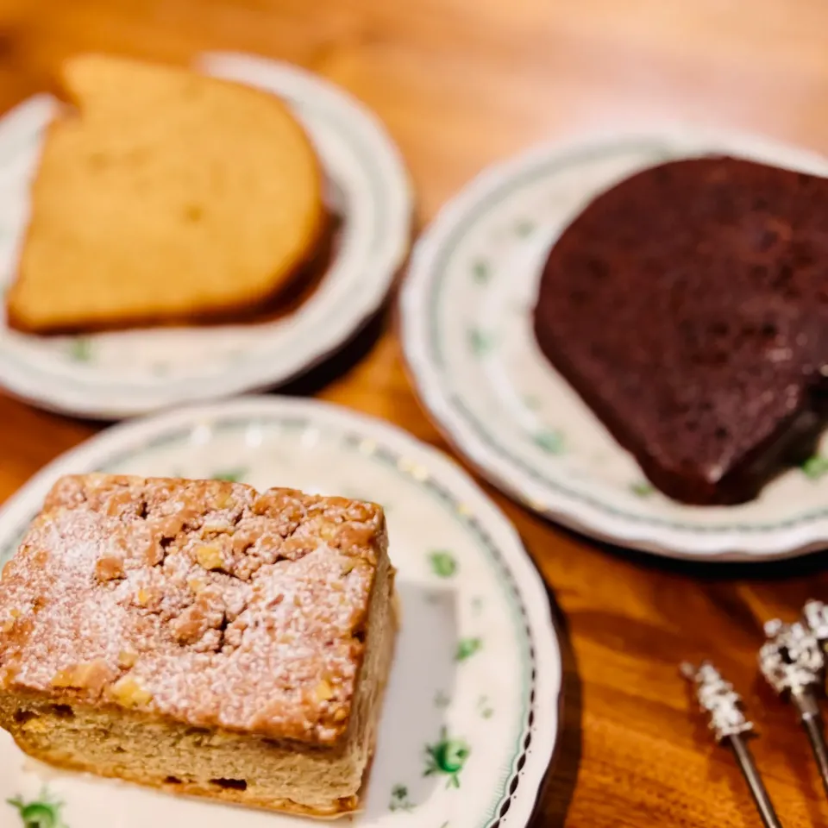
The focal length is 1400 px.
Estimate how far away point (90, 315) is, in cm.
40.8
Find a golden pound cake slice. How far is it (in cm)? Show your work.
Location: (162, 199)
Edge pixels: (20, 261), (307, 137)
Size in the image = sqrt((307 - 20)**2 + (261 - 137)**2) = 313 px
Real size ~ 9.5 cm
Distance from the camera = focal length * real size / size in the image = 1400 * 9.5 / 313 = 42.5 cm
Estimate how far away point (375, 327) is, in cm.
41.6
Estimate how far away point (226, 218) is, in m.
0.421
